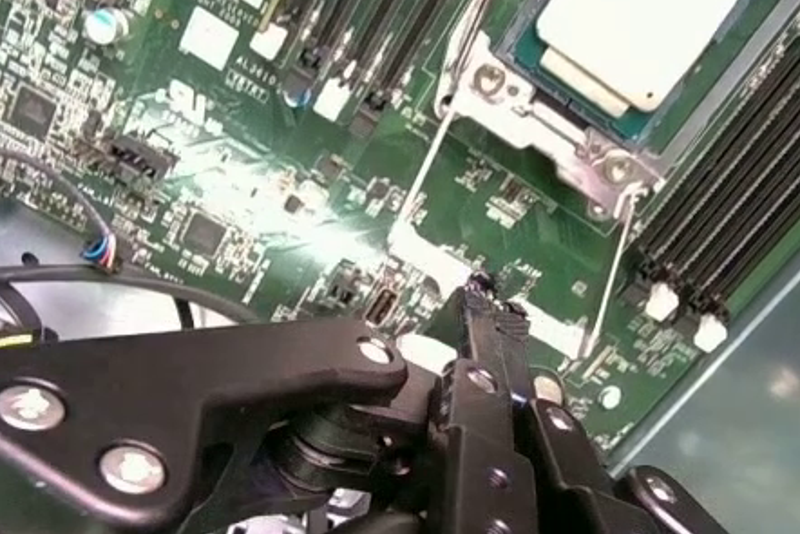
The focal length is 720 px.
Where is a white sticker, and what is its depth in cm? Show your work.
Pixel: (207, 38)
Edge pixels: (187, 27), (233, 50)
Apparent size = √((233 - 187)² + (50 - 27)²) = 51 px
Actual size ≈ 1.3 cm
Depth = focal length · actual size / apparent size = 720 · 1.3 / 51 = 18.4 cm
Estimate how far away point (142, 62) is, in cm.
20.2
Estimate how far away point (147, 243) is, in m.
0.23
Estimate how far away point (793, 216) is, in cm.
22.0
